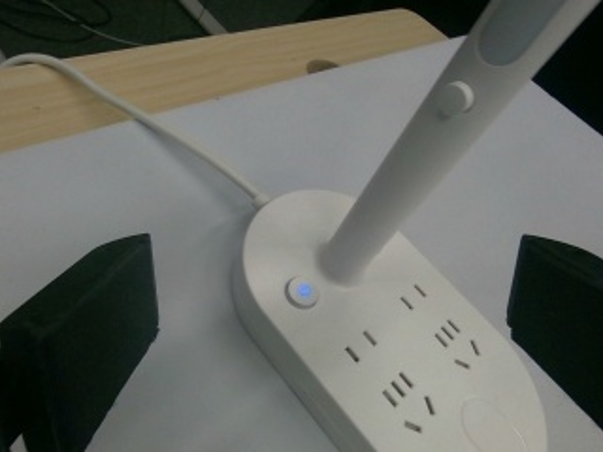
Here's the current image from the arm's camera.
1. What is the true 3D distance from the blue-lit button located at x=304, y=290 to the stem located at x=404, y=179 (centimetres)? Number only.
7.4
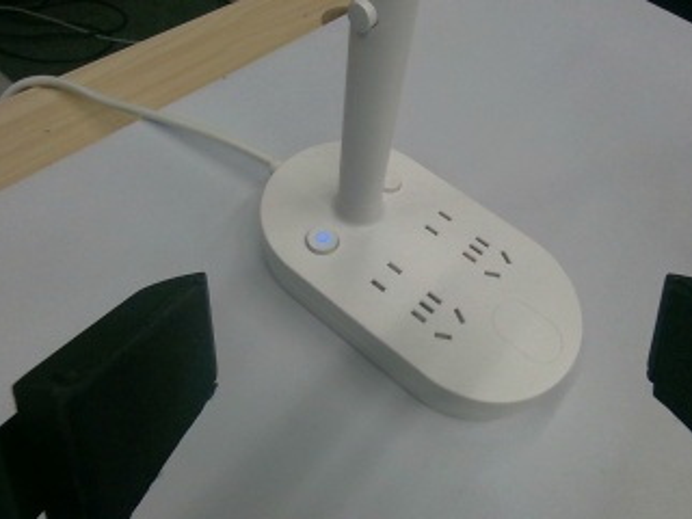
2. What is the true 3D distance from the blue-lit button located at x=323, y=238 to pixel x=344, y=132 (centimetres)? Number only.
5.6
